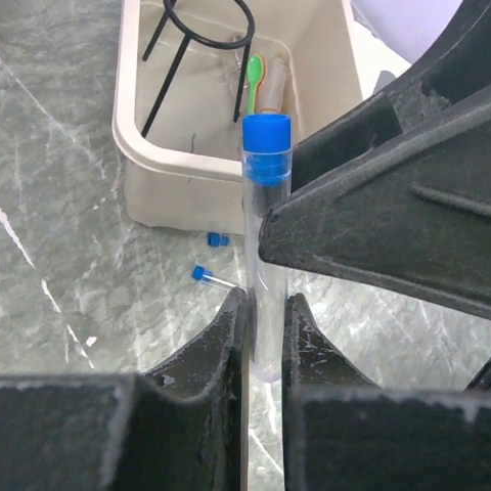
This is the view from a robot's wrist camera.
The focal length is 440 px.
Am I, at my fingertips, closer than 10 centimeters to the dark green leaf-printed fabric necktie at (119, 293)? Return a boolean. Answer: I can't find the dark green leaf-printed fabric necktie in this picture.
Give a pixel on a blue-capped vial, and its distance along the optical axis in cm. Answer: (267, 173), 10 centimeters
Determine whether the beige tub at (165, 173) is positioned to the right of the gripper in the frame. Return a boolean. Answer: False
